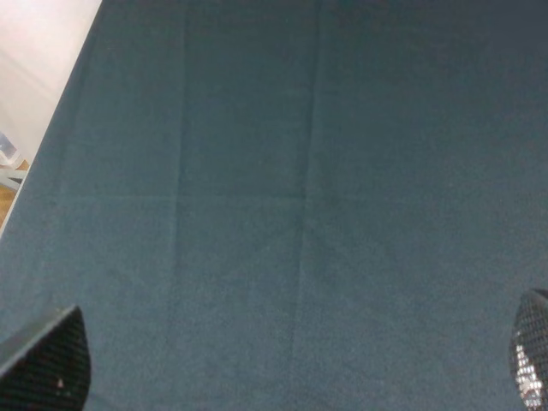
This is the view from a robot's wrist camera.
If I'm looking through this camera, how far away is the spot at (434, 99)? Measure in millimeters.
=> 431 millimeters
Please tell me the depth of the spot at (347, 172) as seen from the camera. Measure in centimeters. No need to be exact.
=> 39 centimeters
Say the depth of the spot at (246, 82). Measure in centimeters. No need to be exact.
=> 45 centimeters
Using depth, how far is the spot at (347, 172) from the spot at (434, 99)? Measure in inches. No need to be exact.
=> 4 inches
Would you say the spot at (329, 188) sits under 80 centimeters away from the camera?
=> Yep
